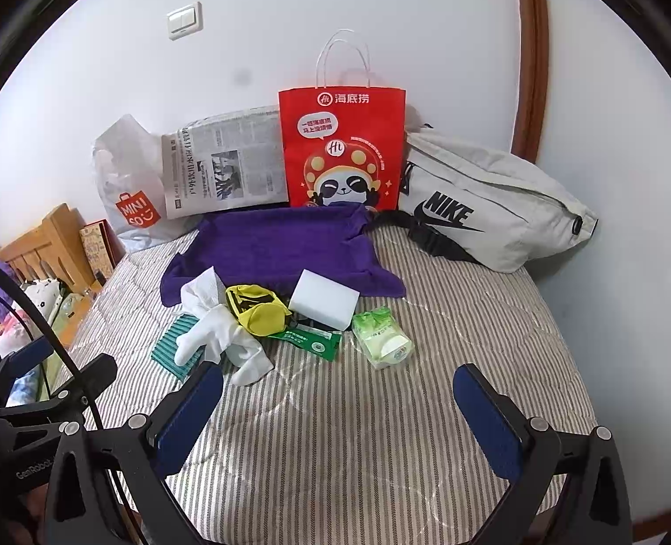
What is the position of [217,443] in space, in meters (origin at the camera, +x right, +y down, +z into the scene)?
(-0.135, 0.191, 0.241)

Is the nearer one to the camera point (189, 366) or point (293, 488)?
point (293, 488)

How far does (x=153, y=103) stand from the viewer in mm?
448

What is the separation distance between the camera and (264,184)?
0.53 meters

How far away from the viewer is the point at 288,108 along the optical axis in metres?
0.43

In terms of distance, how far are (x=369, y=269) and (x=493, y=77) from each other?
0.56 m

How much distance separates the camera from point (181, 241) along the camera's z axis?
552 mm

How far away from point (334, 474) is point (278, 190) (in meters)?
0.51

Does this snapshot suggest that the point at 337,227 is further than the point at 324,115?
Yes

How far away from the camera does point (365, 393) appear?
28.6 cm

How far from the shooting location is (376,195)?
0.53 metres

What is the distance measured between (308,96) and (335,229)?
10.44 inches

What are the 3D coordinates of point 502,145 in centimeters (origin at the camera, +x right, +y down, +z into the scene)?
(42.6, -33.3, 54.6)

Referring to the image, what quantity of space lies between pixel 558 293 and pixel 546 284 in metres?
0.04

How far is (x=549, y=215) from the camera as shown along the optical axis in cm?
32.7

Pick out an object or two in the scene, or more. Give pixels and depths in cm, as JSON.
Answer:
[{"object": "green tissue pack", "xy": [381, 337], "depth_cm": 31.2}, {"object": "green flat packet", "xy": [311, 339], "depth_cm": 33.0}, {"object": "white sponge block", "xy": [324, 300], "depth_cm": 33.8}, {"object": "yellow pouch", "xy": [258, 311], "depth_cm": 31.0}]

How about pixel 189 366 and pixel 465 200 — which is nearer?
pixel 189 366

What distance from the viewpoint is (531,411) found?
241 millimetres
